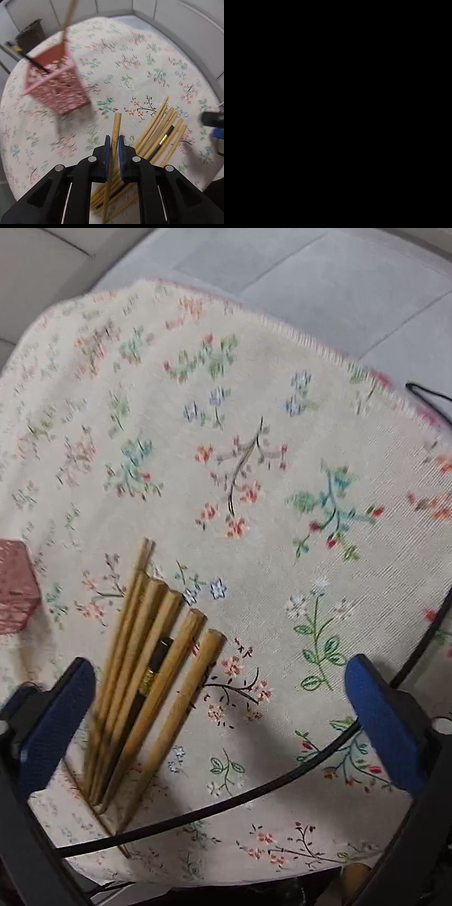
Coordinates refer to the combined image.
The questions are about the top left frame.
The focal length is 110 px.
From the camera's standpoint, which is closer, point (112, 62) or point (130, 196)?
point (130, 196)

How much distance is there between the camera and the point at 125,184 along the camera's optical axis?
0.132m

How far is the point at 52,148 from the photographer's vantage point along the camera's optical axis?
0.525ft

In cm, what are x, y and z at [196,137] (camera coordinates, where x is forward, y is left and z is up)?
(14.6, -15.6, -4.8)

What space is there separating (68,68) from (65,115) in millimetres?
98

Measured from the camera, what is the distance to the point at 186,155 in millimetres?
138

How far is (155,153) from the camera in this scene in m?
0.145

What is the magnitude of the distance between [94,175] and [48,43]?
406 millimetres

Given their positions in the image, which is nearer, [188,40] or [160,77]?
[160,77]

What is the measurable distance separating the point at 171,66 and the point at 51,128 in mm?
284

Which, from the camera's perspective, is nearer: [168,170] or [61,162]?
[168,170]

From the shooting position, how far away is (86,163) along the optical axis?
7.1cm

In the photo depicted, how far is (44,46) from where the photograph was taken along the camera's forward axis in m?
0.261

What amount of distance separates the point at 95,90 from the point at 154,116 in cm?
11.4

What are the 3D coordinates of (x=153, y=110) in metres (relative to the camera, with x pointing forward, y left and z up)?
(0.170, -0.070, 0.003)

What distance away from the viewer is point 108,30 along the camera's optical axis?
25.6 cm

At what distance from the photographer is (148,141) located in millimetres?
152
